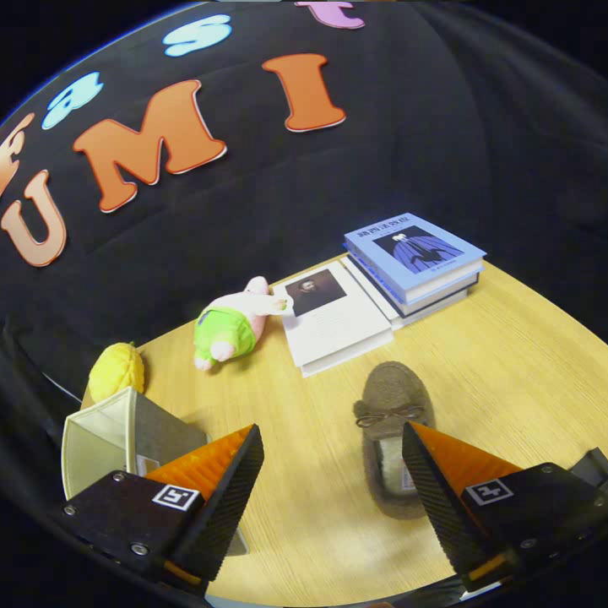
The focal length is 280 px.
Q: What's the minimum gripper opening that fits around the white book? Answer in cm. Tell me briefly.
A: I'd put it at 16.6 cm.
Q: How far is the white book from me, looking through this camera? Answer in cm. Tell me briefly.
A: 45.5 cm or so.
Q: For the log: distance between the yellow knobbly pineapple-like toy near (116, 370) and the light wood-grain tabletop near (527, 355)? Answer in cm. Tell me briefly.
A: ~74.6 cm
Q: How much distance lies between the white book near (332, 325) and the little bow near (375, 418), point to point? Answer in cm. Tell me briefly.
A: Just about 22.2 cm.
